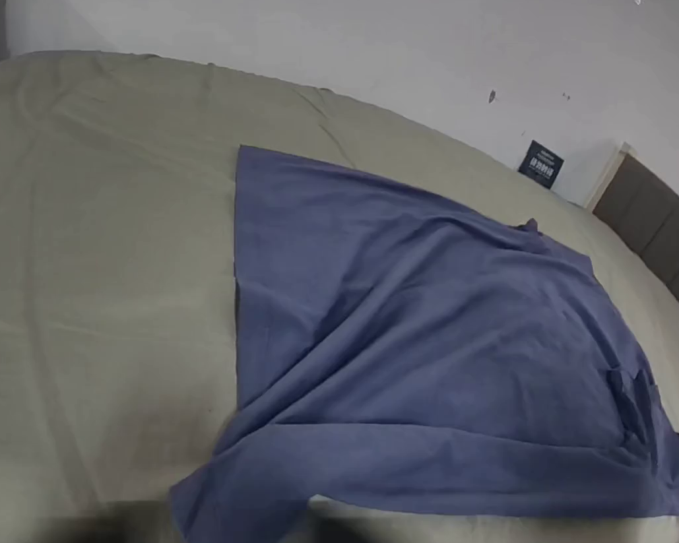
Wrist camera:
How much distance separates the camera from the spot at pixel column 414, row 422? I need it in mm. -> 182 mm from the camera.
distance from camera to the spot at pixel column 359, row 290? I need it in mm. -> That's 244 mm.
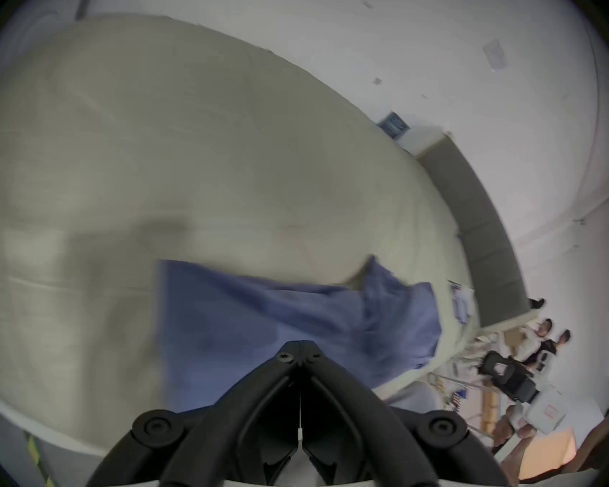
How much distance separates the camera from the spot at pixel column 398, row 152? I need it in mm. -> 856 mm from the camera.
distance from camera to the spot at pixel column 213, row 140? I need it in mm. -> That's 256 mm.
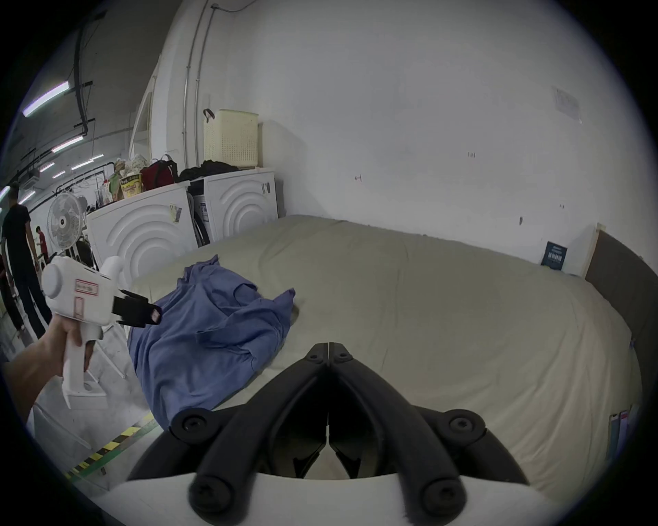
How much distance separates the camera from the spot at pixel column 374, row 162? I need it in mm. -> 1014 mm from the camera.
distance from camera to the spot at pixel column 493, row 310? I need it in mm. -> That's 385 mm.
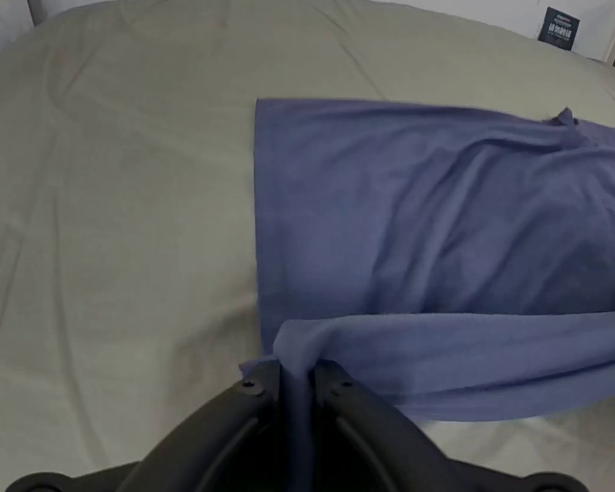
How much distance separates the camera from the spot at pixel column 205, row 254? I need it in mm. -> 249 mm from the camera.
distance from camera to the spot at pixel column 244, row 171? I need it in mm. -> That's 302 mm.
